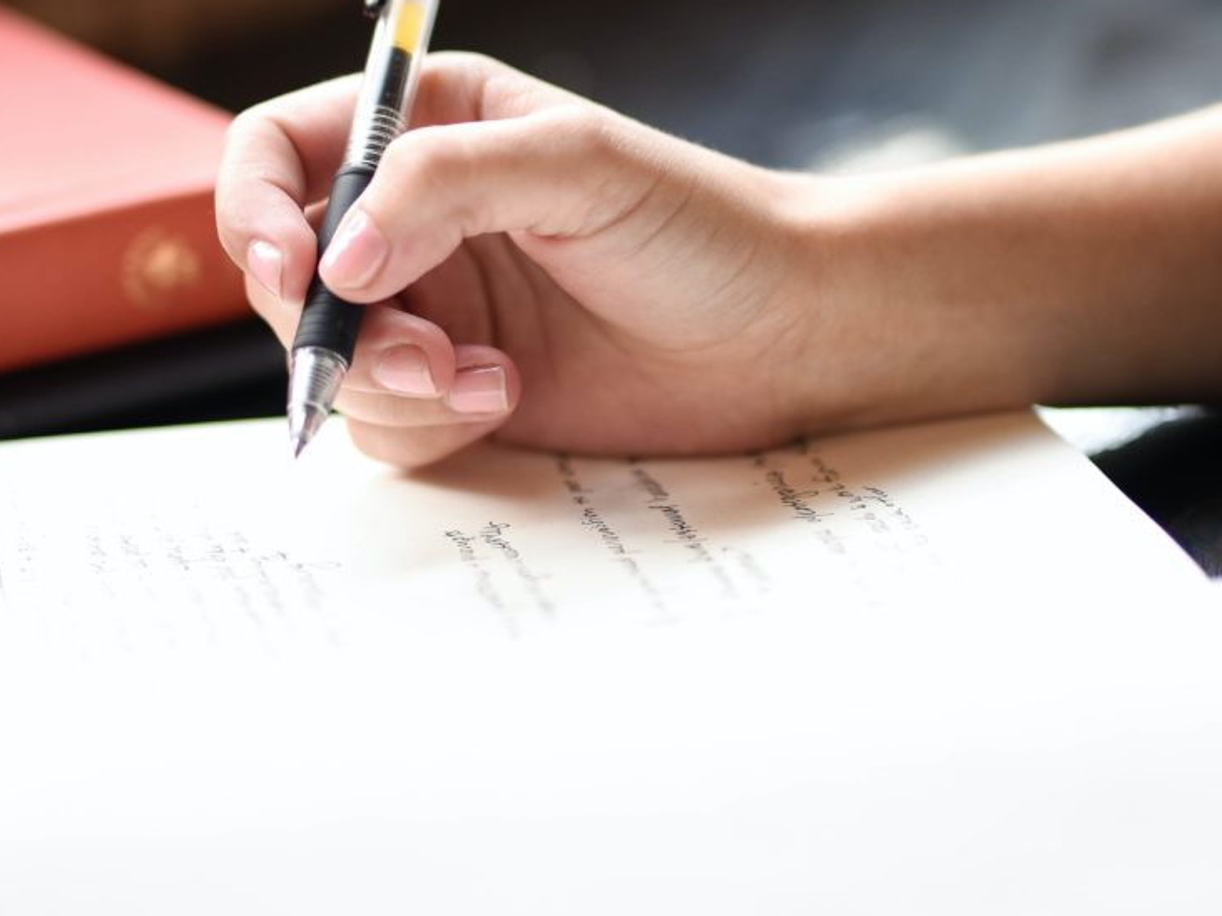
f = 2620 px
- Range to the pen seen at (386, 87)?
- 53.2 cm
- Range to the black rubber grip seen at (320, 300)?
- 50.2 cm
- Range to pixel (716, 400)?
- 53.9 cm
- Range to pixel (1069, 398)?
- 55.0 cm
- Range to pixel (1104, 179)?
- 56.0 cm
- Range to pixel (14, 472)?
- 51.8 cm
